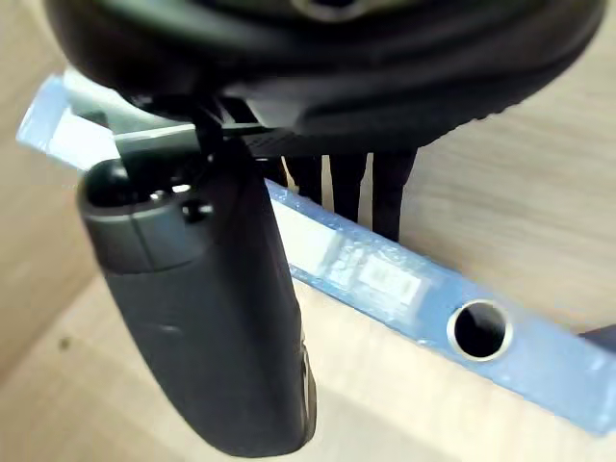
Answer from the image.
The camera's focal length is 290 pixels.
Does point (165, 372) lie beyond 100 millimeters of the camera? No.
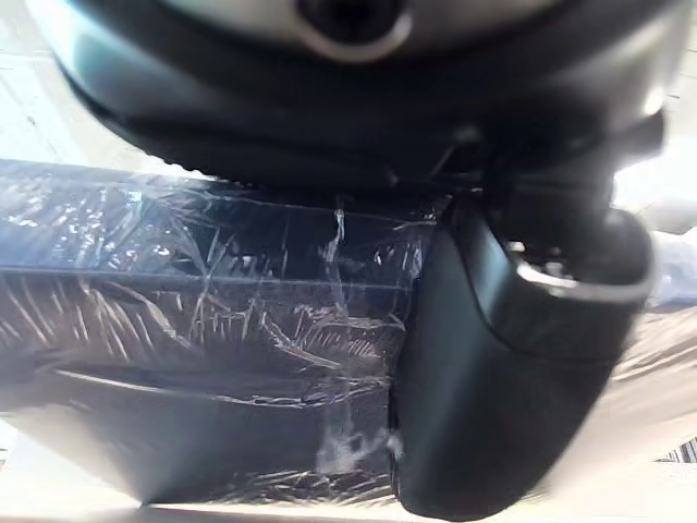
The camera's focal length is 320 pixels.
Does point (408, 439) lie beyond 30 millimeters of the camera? Yes.
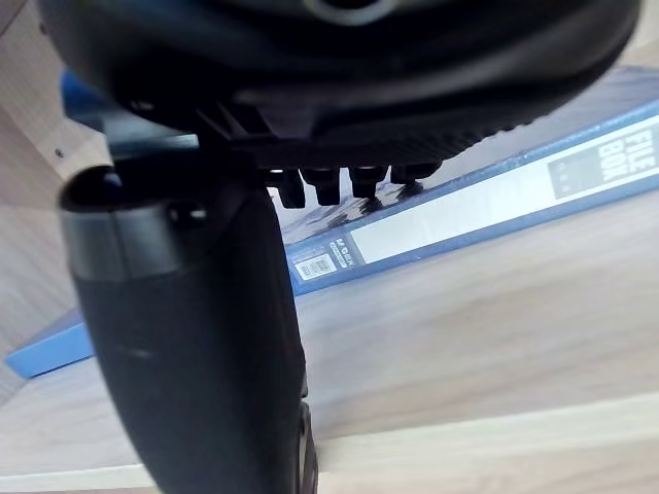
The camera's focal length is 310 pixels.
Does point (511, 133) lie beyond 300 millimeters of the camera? No.
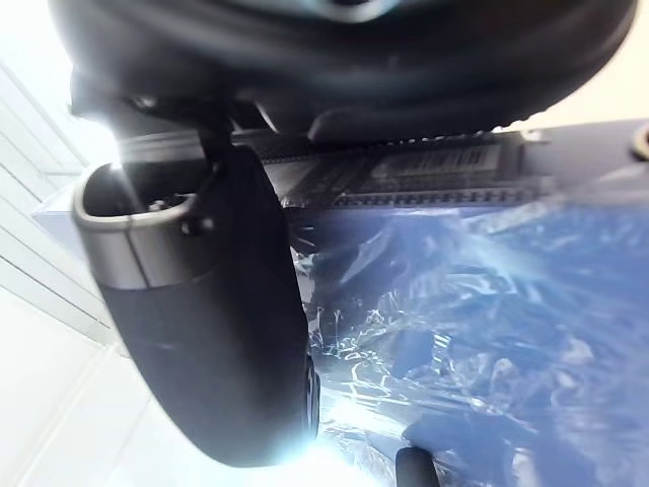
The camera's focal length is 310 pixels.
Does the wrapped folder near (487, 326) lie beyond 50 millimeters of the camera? Yes.
